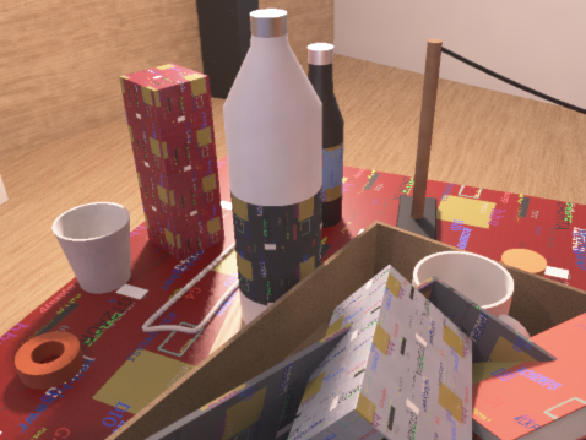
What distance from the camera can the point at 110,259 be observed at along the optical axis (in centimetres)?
65.9

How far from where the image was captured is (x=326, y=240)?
768mm

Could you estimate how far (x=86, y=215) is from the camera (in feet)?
2.30

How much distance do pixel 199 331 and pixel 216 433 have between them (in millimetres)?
266

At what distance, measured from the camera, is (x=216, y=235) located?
29.96 inches

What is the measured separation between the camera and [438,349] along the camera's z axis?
0.42 meters

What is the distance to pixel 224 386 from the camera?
1.669ft

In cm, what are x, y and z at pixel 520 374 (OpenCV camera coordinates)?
(16.4, 11.1, 42.7)

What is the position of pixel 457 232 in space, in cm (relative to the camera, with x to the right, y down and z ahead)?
(21.5, 1.6, 77.9)

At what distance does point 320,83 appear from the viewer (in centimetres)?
71.0

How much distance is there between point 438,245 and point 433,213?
178 mm

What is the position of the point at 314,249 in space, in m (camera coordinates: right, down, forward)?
(0.021, 0.029, 0.579)

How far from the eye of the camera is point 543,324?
0.58 metres

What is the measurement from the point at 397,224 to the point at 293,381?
1.338 feet

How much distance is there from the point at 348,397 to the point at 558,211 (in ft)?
1.96

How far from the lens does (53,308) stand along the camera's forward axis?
661 millimetres

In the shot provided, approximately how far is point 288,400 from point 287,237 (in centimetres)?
18.0
